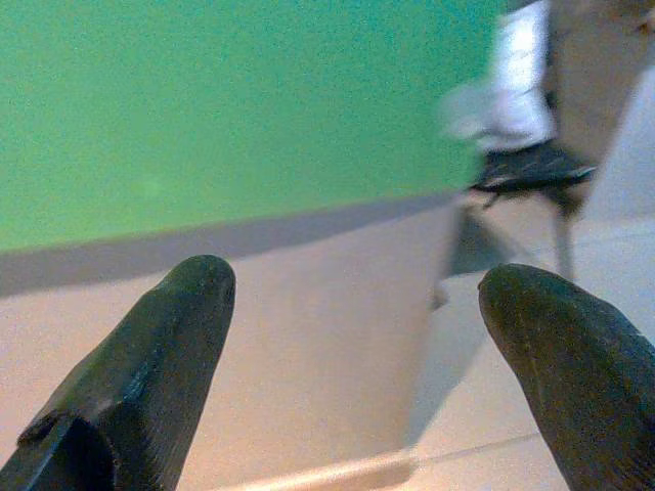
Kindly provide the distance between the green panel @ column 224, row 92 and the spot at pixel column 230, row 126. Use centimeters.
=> 2.2 cm
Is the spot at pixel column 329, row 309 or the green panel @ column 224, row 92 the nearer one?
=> the green panel @ column 224, row 92
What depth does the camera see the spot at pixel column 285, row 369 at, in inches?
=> 18.8 in
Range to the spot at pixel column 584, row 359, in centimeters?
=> 6.9 cm
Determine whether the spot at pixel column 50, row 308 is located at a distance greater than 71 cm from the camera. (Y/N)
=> N
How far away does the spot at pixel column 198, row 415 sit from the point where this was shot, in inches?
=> 3.3 in
